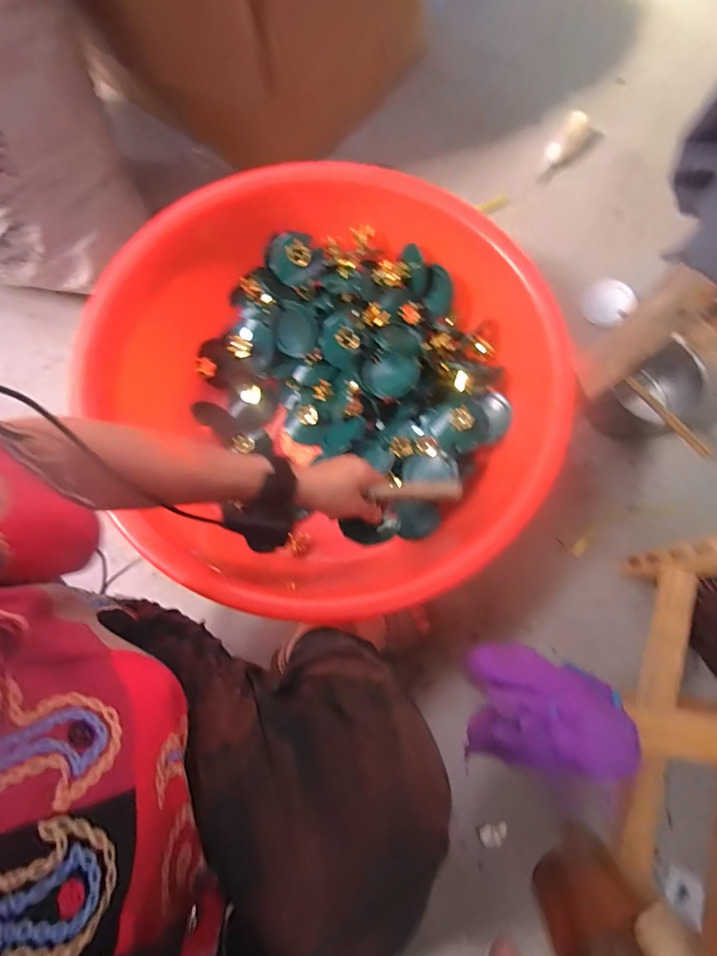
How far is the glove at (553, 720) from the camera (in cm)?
35.3
